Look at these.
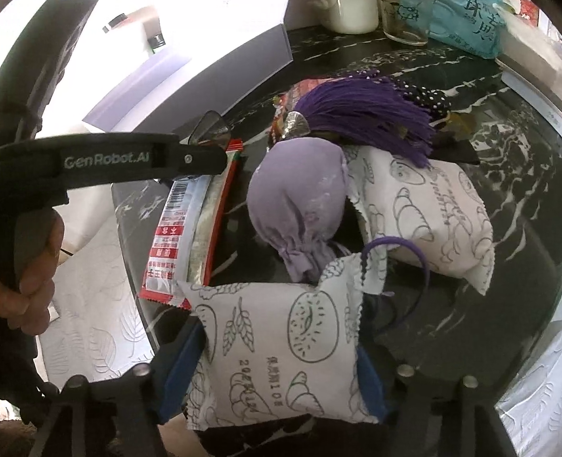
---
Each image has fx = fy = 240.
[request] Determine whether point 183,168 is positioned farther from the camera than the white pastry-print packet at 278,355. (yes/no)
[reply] Yes
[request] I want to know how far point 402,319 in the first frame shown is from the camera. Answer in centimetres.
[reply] Roughly 11.8 cm from the viewpoint.
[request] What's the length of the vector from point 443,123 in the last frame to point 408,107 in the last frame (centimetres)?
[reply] Roughly 10.8 cm.
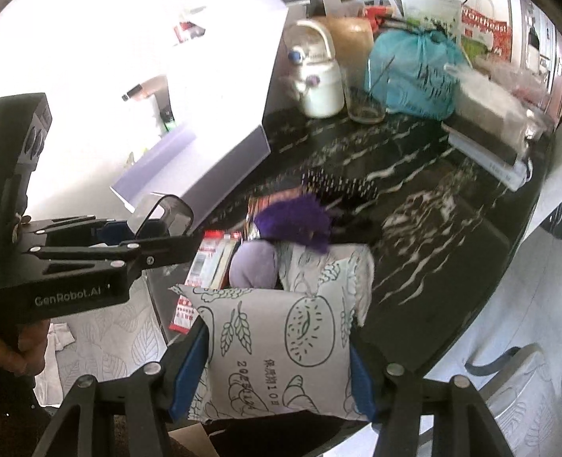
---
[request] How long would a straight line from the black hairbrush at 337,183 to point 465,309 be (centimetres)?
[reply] I get 21.4 cm.
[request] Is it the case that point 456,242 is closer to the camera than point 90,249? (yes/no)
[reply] No
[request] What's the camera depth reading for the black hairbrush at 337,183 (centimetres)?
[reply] It's about 29.9 cm away.
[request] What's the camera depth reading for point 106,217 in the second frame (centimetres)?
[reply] The camera is 67.2 cm from point 106,217 in the second frame.
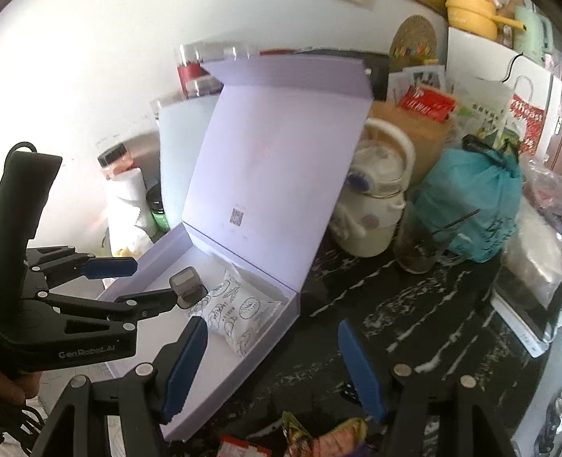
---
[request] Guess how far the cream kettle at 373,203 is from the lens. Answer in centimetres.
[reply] It's about 28.0 cm away.
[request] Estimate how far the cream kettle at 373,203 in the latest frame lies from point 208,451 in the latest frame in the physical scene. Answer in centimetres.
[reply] Best guess: 35.7 cm.
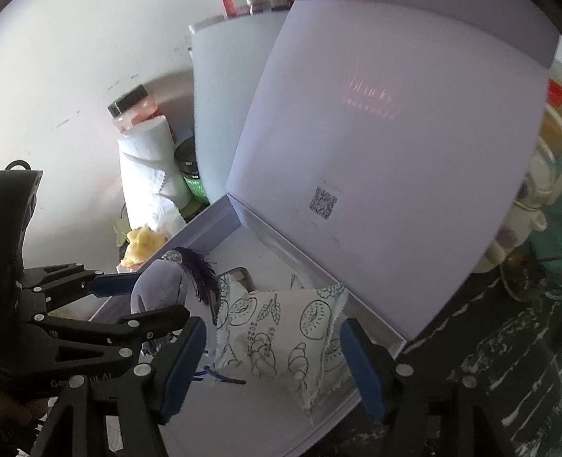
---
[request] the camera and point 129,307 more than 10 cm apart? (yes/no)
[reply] Yes
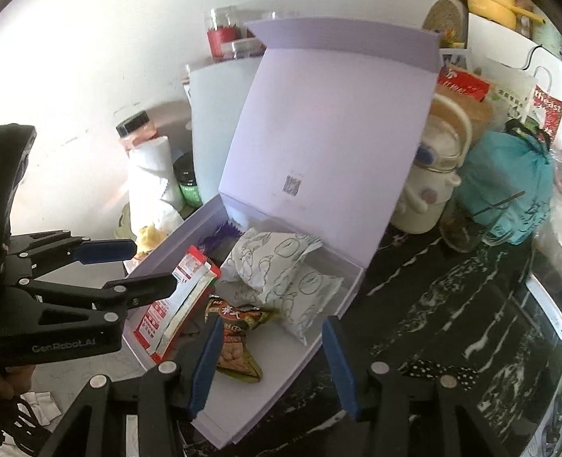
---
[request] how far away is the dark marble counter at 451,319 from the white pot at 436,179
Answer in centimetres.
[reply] About 17.5 cm.
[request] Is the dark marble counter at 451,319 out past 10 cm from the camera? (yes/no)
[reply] Yes
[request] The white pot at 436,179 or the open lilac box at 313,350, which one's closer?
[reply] The open lilac box is nearer the lens.
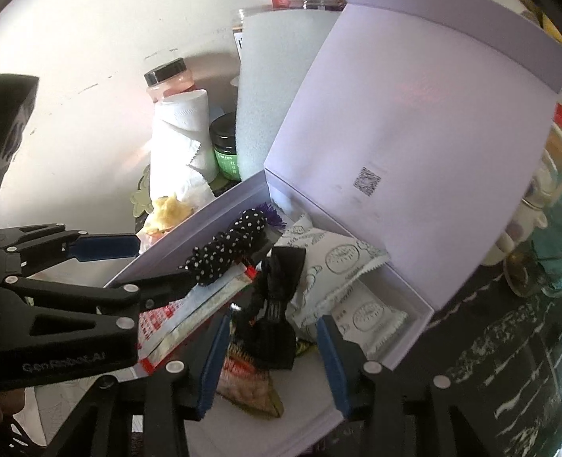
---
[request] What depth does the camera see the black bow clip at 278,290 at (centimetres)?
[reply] Depth: 16.8 cm.
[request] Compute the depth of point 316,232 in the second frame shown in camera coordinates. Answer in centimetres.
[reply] Maybe 22.8 cm.
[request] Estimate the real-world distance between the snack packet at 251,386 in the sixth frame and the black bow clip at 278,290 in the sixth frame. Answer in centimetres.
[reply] ~7.5 cm
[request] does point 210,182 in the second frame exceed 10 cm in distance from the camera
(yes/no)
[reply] Yes
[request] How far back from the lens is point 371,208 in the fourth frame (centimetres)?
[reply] 15.5 cm.
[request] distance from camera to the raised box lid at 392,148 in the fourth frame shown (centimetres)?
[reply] Its depth is about 13.9 cm.
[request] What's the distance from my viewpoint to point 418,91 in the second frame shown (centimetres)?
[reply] Roughly 34.2 cm from the viewpoint.
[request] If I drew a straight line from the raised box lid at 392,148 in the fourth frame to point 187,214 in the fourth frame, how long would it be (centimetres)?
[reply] Straight line: 27.6 cm.
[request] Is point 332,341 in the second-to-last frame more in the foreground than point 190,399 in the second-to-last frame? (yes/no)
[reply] No
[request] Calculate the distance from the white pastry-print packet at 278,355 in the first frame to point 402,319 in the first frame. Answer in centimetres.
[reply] Close to 7.7 cm.
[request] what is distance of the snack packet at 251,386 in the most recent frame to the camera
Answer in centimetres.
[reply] The camera is 14.8 cm from the snack packet at 251,386 in the most recent frame.
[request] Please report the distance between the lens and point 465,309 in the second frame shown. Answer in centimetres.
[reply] I'd estimate 19.4 cm.
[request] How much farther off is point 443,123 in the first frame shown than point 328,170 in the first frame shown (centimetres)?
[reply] Approximately 6.3 cm.
